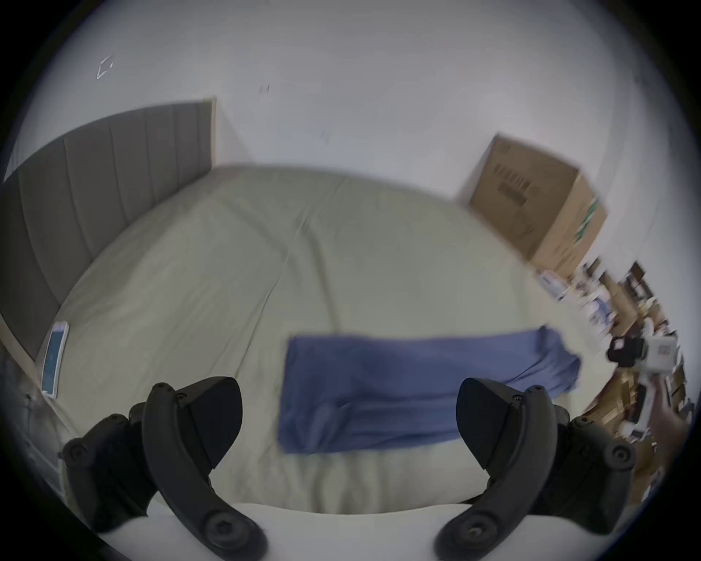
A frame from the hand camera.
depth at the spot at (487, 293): 44.1 cm
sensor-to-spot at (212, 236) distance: 38.9 cm
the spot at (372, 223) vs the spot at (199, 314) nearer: The spot at (199, 314)
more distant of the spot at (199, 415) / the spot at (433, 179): The spot at (433, 179)
